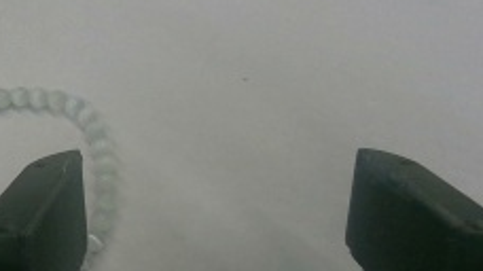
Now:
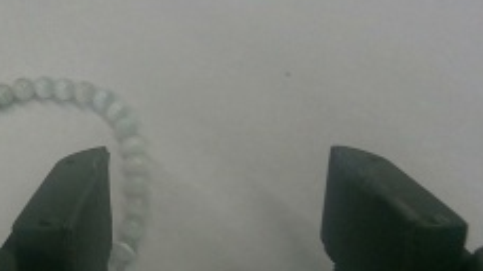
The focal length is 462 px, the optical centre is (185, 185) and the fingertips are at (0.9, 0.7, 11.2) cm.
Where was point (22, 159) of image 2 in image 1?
[0, 162]
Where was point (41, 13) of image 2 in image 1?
[18, 30]
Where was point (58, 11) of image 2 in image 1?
[34, 27]
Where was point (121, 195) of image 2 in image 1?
[92, 193]
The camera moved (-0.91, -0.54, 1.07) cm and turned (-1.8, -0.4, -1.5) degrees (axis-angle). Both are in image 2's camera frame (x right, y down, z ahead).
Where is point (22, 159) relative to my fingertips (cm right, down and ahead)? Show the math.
Same point in image 1: (0, 162)
Lens distortion: small
With the camera's turn undone = (0, 162) rotated by (1.8, 0.4, 1.5) degrees = (4, 143)
Disparity in x = 4 - 22 = -18 px
Pixels from centre = 4 - 185 = -181 px
Depth = (focal length · move right - pixels from centre · move ahead) / disparity = (462 · (-0.91) - (-181) · 1.07) / (-18) = (-420.42 - (-193.67)) / (-18) = -226.75 / (-18) = 12.6 cm
Right of the camera = (x - centre x) · depth / focal length = (22 - 185) · 12.6 / 462 = -4.4 cm
Down from the camera = (y - centre y) · depth / focal length = (159 - 185) · 12.6 / 462 = -0.7 cm
From the fingertips = (right, down, depth) - fingertips = (-4.4, -0.7, 12.6) - (0.9, 0.7, 11.2) = (-5.3, -1.4, 1.4) cm
Between the fingers? no
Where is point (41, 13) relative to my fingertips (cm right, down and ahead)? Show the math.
Same point in image 1: (18, 30)
Lens distortion: small
With the camera's turn undone = (18, 30) rotated by (1.8, 0.4, 1.5) degrees = (24, 10)
Disparity in x = 24 - 41 = -17 px
Pixels from centre = 24 - 185 = -161 px
Depth = (focal length · move right - pixels from centre · move ahead) / disparity = (462 · (-0.91) - (-161) · 1.07) / (-17) = (-420.42 - (-172.27)) / (-17) = -248.15 / (-17) = 14.6 cm
Right of the camera = (x - centre x) · depth / focal length = (41 - 185) · 14.6 / 462 = -4.6 cm
Down from the camera = (y - centre y) · depth / focal length = (13 - 185) · 14.6 / 462 = -5.4 cm
From the fingertips = (right, down, depth) - fingertips = (-4.6, -5.4, 14.6) - (0.9, 0.7, 11.2) = (-5.5, -6.1, 3.4) cm
Between the fingers? no
